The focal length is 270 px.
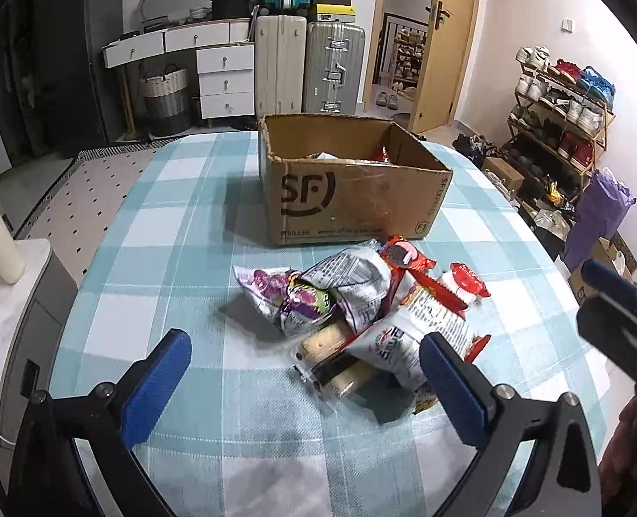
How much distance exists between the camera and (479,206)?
0.489 m

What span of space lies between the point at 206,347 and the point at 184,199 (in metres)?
0.269

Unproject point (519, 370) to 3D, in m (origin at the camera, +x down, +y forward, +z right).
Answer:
(0.141, 0.255, 0.255)

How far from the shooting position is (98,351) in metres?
0.220

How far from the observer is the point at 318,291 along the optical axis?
10.11 inches

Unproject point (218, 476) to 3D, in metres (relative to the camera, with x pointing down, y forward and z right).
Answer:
(0.187, 0.166, -0.082)

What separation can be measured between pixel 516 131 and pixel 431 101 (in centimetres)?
88.3

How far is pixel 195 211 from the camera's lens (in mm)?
391

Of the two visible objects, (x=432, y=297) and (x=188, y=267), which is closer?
(x=432, y=297)

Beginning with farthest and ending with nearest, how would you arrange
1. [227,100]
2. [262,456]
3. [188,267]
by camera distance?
[227,100], [188,267], [262,456]

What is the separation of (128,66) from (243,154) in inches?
77.80

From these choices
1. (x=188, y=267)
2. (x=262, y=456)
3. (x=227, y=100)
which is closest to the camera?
(x=262, y=456)

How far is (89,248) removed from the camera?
3.158ft

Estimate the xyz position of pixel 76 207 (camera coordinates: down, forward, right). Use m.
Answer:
(-0.308, 1.145, -1.451)

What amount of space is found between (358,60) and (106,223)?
72.15 inches

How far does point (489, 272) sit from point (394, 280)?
218 millimetres

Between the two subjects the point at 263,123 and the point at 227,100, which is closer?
the point at 263,123

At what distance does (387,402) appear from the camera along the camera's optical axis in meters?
0.230

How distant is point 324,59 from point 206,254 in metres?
1.762

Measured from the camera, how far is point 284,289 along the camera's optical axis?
0.776 feet

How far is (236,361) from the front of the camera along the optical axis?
246 mm

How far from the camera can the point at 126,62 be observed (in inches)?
46.53

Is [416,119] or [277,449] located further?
[416,119]
